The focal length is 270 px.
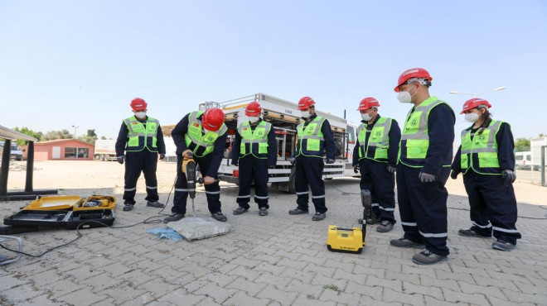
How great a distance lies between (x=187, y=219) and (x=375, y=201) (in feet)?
9.69

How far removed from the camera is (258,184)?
496 centimetres

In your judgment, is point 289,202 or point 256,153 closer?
point 256,153

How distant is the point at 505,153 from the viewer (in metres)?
3.32

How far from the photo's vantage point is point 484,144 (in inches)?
138

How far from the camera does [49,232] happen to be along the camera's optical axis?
3.31 meters

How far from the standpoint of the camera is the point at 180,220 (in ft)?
12.3

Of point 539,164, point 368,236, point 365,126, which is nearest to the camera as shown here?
point 368,236

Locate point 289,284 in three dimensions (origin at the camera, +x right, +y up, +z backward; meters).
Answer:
(0.13, -1.06, -2.19)

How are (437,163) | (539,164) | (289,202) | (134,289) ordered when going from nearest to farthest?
1. (134,289)
2. (437,163)
3. (289,202)
4. (539,164)

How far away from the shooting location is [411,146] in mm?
2961

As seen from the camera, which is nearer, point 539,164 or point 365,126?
point 365,126

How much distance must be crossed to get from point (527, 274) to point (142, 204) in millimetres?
5747

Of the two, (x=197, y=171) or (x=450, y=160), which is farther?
(x=197, y=171)

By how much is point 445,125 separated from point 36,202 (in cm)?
542

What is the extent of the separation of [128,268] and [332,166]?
7.34 meters

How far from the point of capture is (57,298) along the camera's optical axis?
1866 millimetres

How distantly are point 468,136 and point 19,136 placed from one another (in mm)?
7380

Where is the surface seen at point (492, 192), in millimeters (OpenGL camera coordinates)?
(2736, -491, -3385)

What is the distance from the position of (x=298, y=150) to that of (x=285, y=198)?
272cm

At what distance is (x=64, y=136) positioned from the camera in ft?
210

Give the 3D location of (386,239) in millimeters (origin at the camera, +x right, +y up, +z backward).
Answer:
(1495, -1144, -3582)

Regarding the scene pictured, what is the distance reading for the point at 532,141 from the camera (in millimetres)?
16297
